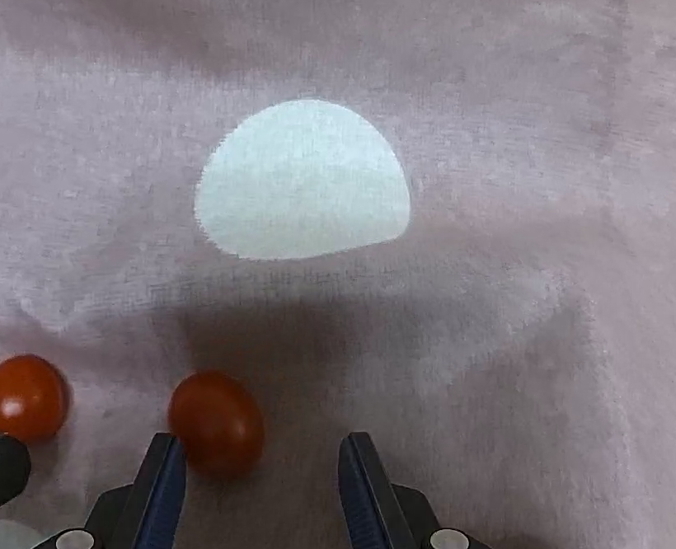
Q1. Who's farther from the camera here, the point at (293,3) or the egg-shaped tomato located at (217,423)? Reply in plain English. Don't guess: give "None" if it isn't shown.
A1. That's the point at (293,3).

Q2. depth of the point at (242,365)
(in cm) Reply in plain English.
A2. Maybe 13.3 cm.

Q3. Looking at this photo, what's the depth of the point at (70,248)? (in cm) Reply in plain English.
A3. Roughly 14.2 cm.

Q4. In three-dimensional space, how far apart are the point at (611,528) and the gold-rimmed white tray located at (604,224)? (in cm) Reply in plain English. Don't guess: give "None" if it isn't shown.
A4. None

